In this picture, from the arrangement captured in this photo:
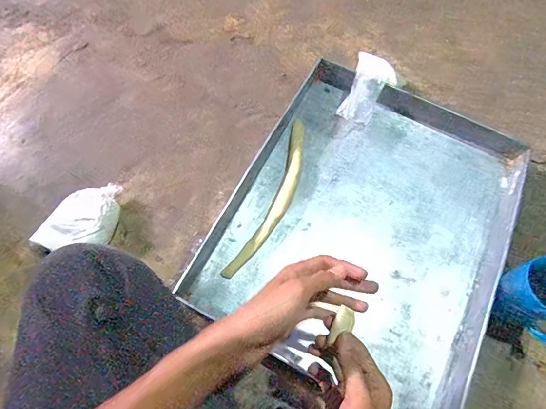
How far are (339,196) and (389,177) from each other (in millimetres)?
100

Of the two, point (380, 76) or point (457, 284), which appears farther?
point (380, 76)

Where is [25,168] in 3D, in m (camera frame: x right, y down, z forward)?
(-0.420, -0.062, 0.617)

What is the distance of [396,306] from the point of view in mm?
566

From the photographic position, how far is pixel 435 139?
0.669 m

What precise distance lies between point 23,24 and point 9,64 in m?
0.103

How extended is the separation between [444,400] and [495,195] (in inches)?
13.73

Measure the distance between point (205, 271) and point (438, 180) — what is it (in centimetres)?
43.3

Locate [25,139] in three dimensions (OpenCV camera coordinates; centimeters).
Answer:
(-43.2, -11.3, 63.5)

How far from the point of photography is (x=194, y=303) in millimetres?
552

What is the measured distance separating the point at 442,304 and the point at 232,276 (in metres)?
0.330

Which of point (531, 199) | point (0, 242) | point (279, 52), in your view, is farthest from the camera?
point (279, 52)

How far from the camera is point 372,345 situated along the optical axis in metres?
0.544

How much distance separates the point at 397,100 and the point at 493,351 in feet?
1.457

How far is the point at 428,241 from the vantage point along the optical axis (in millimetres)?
605

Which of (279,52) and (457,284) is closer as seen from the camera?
(457,284)

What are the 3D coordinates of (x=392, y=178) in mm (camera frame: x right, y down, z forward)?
(213, -46, 647)

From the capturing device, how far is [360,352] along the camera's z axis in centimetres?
37.0

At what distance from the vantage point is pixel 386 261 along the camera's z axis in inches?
23.39

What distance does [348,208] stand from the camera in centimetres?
62.4

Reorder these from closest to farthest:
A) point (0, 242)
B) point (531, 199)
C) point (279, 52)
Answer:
point (0, 242)
point (531, 199)
point (279, 52)

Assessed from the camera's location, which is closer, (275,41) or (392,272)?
(392,272)

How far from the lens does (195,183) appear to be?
2.112 ft
